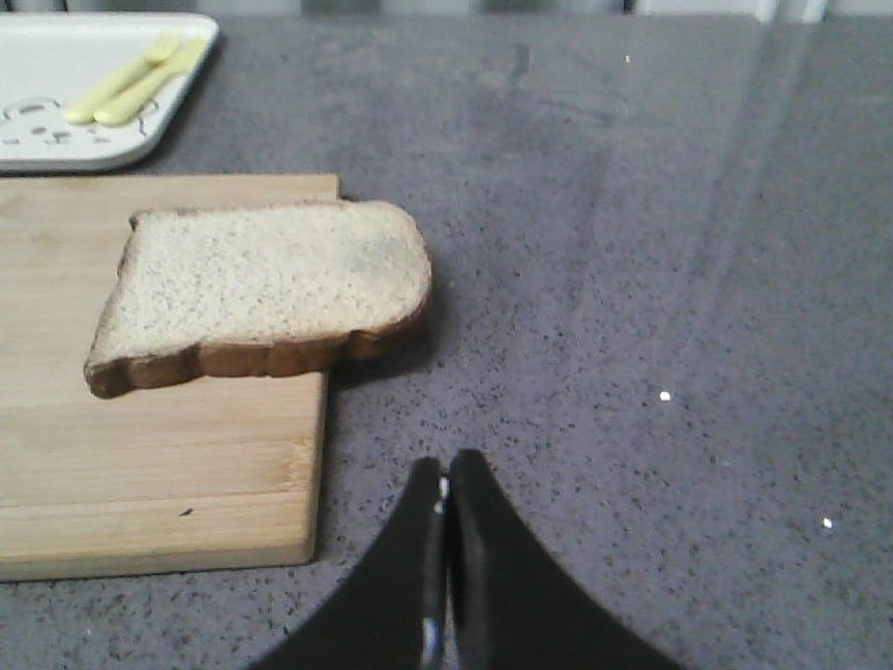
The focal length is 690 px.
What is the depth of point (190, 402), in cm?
26.9
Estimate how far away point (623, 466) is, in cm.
26.9
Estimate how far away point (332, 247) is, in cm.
31.9
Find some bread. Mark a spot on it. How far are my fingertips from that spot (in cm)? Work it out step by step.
Where the fingertips would meet: at (459, 507), depth ~ 11.7 cm
Bread: at (286, 289), depth ~ 29.6 cm
Ahead = object depth - fingertip depth = 29.6 - 11.7 = 17.9 cm
Right of the fingertips ~ -7.0 cm
Down from the fingertips ~ -4.5 cm
Straight-line distance = sqrt(ahead**2 + right**2 + down**2) = sqrt(17.9**2 + (-7.0)**2 + (-4.5)**2) = 19.7 cm
